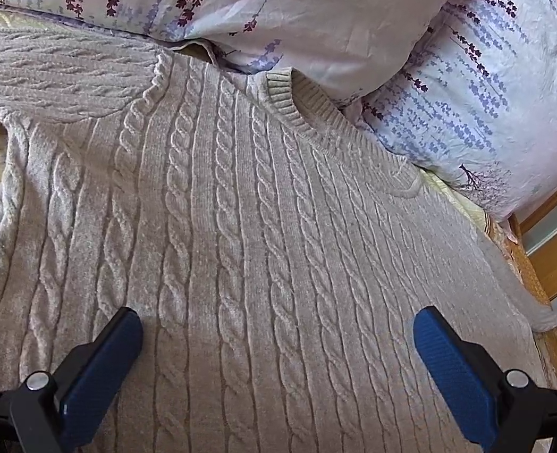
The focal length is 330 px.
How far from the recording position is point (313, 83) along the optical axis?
300 millimetres

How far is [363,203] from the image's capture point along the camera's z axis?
0.865ft

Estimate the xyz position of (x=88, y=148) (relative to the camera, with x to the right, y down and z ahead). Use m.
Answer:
(-0.095, -0.039, 0.139)

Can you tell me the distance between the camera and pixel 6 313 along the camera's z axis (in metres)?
0.08

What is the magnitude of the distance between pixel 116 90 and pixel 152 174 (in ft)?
0.25

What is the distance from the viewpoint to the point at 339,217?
0.758ft

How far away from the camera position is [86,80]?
170mm

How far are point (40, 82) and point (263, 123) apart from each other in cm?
17.4

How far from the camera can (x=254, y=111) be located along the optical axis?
0.26 meters

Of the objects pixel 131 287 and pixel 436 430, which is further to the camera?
pixel 436 430

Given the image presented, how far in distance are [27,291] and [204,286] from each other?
7.5 centimetres

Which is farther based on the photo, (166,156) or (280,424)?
(166,156)

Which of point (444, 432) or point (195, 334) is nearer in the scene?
point (195, 334)

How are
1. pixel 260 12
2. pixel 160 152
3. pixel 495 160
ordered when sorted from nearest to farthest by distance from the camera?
pixel 160 152 → pixel 260 12 → pixel 495 160

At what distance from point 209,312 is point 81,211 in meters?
0.07

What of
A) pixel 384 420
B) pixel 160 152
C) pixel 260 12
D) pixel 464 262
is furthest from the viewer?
pixel 464 262

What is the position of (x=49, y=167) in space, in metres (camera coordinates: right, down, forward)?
(-0.096, -0.024, 0.111)

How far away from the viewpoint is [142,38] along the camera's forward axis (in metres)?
0.24

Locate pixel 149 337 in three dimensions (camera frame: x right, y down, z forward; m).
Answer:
(-0.048, 0.041, 0.109)

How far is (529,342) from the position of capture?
28.4 centimetres

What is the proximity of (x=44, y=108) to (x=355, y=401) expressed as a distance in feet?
0.72

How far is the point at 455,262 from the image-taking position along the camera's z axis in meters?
0.30

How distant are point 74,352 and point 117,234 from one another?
5.7 centimetres
